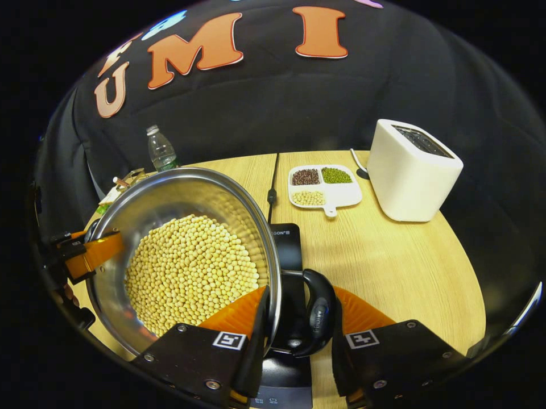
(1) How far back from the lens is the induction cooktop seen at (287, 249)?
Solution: I'd estimate 25 centimetres.
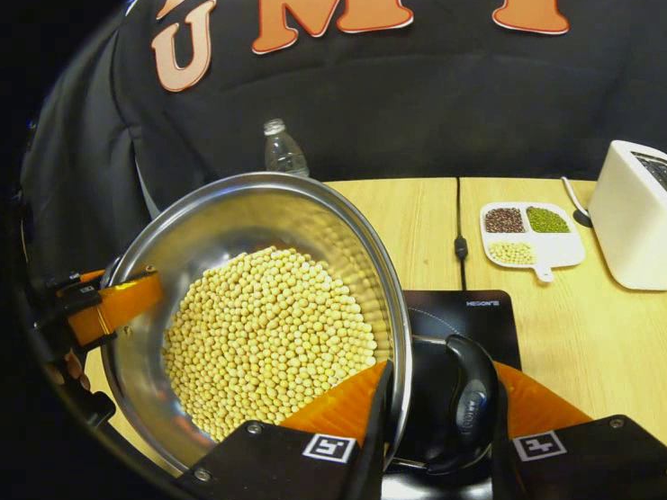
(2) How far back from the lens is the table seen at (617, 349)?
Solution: I'd estimate 20 centimetres.
